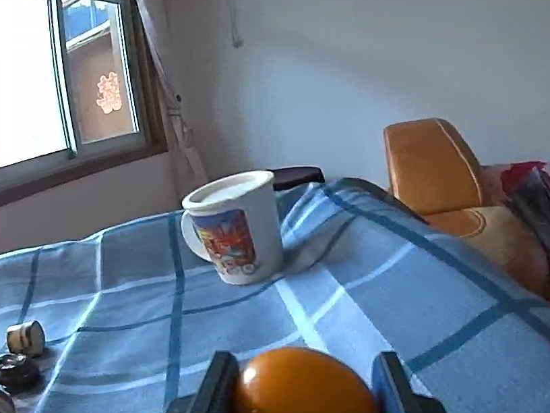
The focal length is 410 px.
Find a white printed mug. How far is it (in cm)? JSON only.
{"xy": [230, 223], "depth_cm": 39.3}
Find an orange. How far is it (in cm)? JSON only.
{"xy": [300, 409], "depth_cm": 9.7}
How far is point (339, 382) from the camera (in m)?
0.10
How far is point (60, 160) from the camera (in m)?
1.73
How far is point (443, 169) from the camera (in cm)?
117.4
